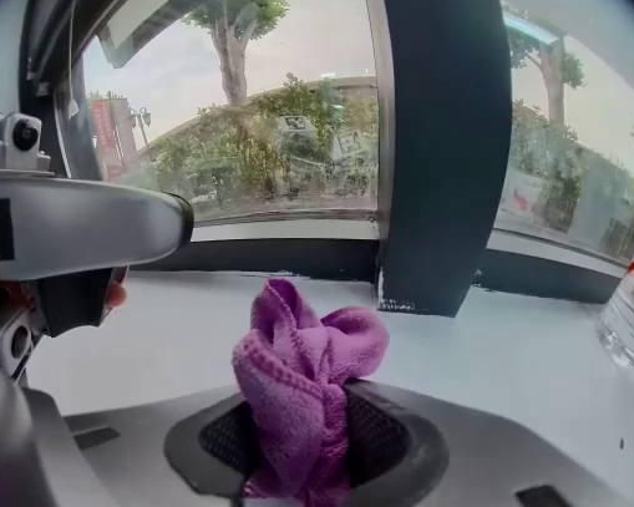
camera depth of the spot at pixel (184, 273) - 24.5 cm.
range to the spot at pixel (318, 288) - 19.3 cm.
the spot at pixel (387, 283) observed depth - 14.0 cm.
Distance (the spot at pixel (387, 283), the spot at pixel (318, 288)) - 7.7 cm.
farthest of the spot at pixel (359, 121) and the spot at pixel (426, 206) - The spot at pixel (359, 121).
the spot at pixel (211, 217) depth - 30.2 cm.
